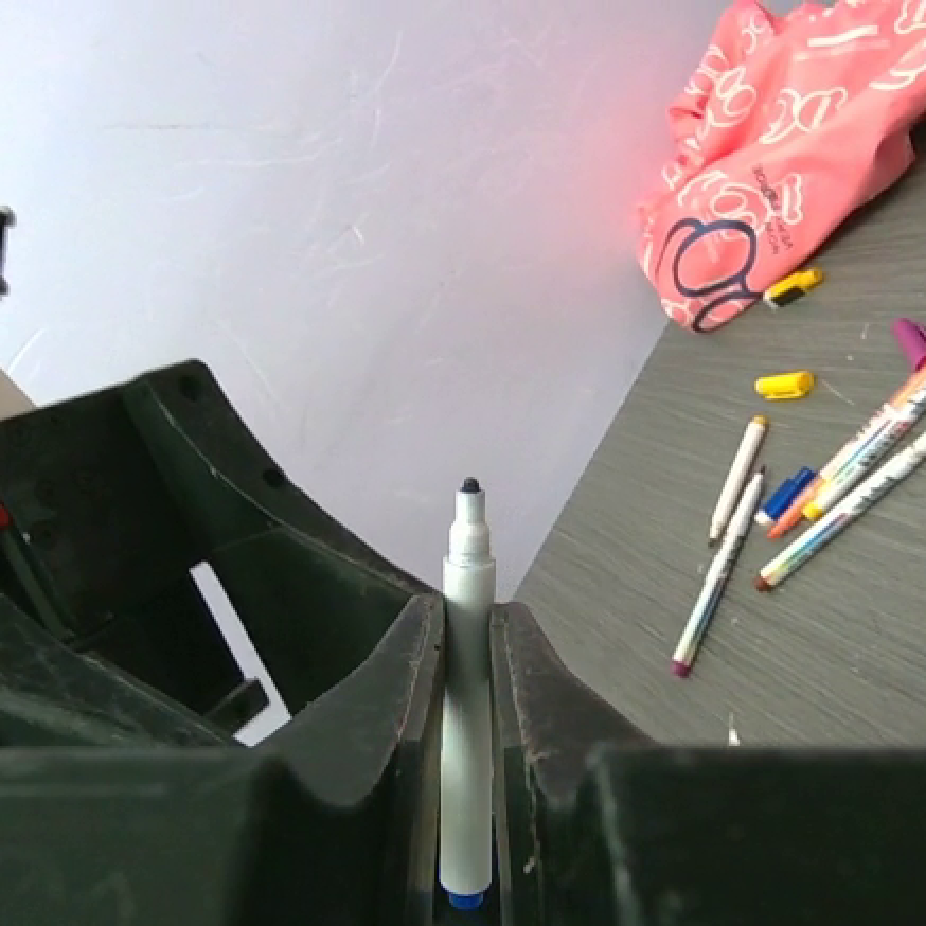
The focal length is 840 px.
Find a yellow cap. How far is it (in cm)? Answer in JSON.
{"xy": [785, 384], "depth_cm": 50.4}
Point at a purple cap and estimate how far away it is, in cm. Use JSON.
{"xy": [916, 340], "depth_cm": 42.6}
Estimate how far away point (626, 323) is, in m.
0.76
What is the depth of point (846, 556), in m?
0.41
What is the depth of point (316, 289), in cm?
68.4
